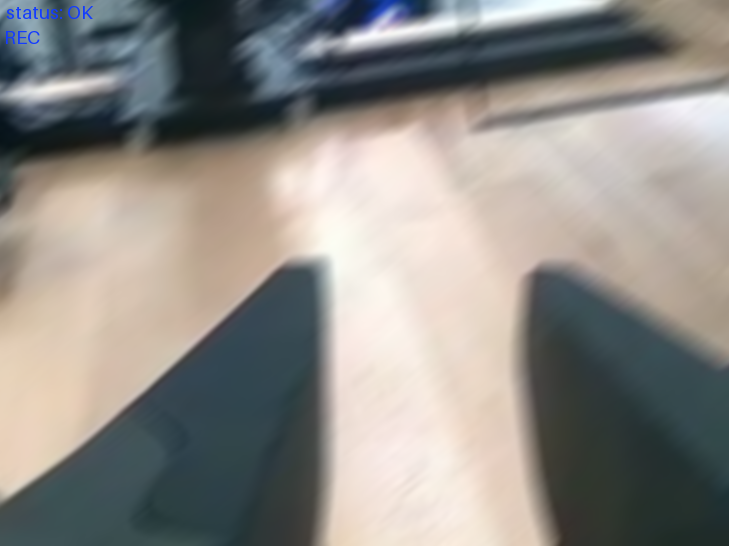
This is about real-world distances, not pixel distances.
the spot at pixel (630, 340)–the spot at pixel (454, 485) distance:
319 mm
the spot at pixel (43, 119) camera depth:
759 mm
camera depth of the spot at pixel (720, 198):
580 mm
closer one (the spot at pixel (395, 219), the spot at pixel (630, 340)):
the spot at pixel (630, 340)
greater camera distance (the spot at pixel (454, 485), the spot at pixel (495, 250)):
the spot at pixel (495, 250)
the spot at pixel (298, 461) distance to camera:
85 mm
